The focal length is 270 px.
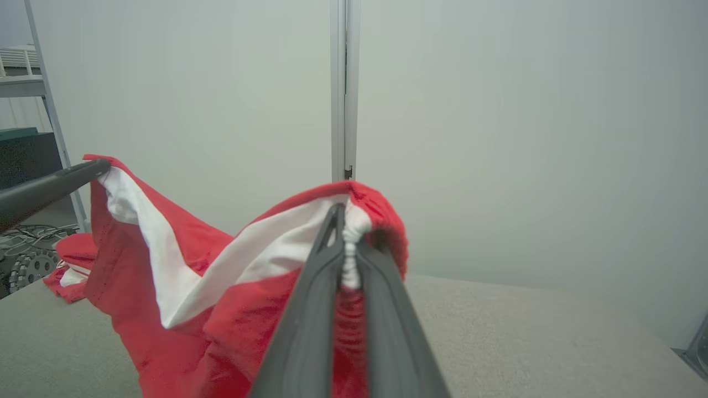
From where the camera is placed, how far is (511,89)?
0.603 metres

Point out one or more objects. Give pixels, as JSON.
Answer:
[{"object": "garment", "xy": [182, 288]}]

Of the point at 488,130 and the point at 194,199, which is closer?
the point at 488,130

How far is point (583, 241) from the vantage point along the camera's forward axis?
0.670 metres

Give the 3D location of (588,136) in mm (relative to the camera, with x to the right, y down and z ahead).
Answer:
(537, -136, 597)

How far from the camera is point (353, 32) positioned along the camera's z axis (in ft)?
2.095

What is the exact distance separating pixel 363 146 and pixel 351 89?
143 millimetres

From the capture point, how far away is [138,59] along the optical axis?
0.761 metres

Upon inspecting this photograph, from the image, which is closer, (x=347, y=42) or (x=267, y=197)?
(x=347, y=42)

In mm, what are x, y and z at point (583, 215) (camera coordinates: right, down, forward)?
(570, 49, 651)

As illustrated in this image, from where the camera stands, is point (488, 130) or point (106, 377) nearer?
point (106, 377)

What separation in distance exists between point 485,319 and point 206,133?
82.7cm

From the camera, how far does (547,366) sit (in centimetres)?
32.1

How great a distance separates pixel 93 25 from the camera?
0.753 metres

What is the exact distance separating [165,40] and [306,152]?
1.639ft

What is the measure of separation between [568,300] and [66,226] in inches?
86.11

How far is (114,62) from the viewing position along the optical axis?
0.778m

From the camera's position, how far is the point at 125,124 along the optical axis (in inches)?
33.01
